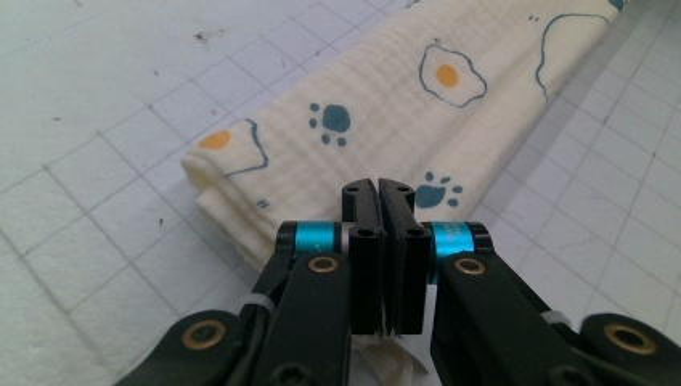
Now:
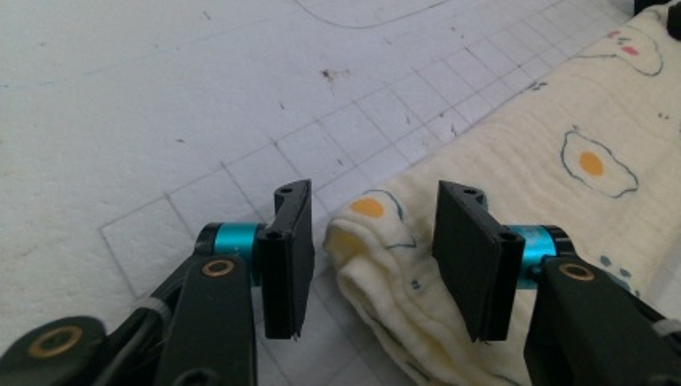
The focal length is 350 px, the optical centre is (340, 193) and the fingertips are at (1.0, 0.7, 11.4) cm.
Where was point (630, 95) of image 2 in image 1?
[500, 1]
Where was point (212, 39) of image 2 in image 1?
[85, 24]
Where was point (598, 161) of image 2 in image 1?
[454, 72]
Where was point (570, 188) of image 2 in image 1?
[424, 103]
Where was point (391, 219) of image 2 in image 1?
[236, 146]
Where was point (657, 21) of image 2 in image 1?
out of view
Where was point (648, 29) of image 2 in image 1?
out of view
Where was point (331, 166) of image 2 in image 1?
[205, 117]
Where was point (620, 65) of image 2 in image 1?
out of view
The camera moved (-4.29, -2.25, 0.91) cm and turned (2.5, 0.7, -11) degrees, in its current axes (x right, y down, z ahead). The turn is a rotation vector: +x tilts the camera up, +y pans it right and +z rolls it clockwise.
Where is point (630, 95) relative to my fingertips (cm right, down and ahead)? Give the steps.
Match in image 1: (500, 1)
Lens distortion: small
Corrected for the turn = (500, 1) rotated by (-2.5, -0.7, 11) degrees = (523, 54)
Shift in x = 523 - 630 = -107 px
Pixels from centre = 523 - 340 = 183 px
Depth = (focal length * move right - pixels from centre * move ahead) / shift = (350 * (-4.29) - 183 * 0.91) / (-107) = (-1501.5 - 166.53) / (-107) = -1668.03 / (-107) = 15.6 cm
Right of the camera ≈ 13.1 cm
Down from the camera ≈ -4.4 cm
From the fingertips = (right, down, depth) - fingertips = (13.1, -4.4, 15.6) - (1.0, 0.7, 11.4) = (12.1, -5.1, 4.2) cm
Between the fingers? no
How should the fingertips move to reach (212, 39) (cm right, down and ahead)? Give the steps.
Match in image 1: (85, 24)
Lens distortion: small
Corrected for the turn = (85, 24) rotated by (-2.5, -0.7, 11) degrees = (119, -4)
Shift in x = 119 - 212 = -93 px
Pixels from centre = 119 - 340 = -221 px
Depth = (focal length * move right - pixels from centre * move ahead) / shift = (350 * (-4.29) - (-221) * 0.91) / (-93) = (-1501.5 - (-201.11)) / (-93) = -1300.39 / (-93) = 14.0 cm
Right of the camera = (x - centre x) * depth / focal length = (212 - 340) * 14.0 / 350 = -5.1 cm
Down from the camera = (y - centre y) * depth / focal length = (39 - 193) * 14.0 / 350 = -6.2 cm
From the fingertips = (right, down, depth) - fingertips = (-5.1, -6.2, 14.0) - (1.0, 0.7, 11.4) = (-6.1, -6.9, 2.6) cm
Between the fingers? no
